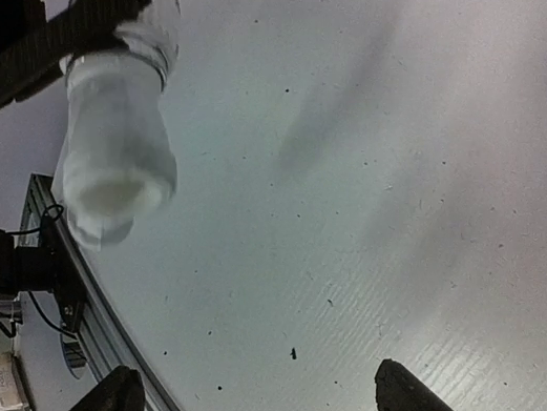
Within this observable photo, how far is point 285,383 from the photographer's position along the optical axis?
8.90 inches

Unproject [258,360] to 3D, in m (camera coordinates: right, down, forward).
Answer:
(-0.010, 0.109, 0.241)

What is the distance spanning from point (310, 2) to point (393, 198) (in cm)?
15.8

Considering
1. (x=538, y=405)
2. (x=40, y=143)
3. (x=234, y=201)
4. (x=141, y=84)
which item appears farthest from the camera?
(x=40, y=143)

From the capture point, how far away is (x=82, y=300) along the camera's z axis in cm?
39.8

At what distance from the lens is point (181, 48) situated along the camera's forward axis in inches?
13.22

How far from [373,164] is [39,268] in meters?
0.440

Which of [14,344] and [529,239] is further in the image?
[14,344]

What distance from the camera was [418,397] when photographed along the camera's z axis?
7.3cm

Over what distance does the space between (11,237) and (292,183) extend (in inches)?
15.13

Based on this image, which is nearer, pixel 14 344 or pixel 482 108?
pixel 482 108

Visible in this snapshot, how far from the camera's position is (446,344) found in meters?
0.167

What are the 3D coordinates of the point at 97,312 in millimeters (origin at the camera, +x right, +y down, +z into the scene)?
(-207, 127, 380)

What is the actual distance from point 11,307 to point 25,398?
0.743 feet

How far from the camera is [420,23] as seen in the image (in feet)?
0.616

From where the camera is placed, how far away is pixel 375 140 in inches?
8.01

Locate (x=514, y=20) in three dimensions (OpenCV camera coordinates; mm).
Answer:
(135, -101, 152)

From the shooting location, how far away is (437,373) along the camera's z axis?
167mm

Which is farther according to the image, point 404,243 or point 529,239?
point 404,243

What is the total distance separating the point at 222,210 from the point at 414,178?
5.78 inches

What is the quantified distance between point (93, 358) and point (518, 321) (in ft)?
1.434

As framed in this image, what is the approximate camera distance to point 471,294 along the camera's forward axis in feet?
0.532

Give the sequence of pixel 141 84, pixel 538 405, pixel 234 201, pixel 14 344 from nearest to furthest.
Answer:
pixel 141 84
pixel 538 405
pixel 234 201
pixel 14 344
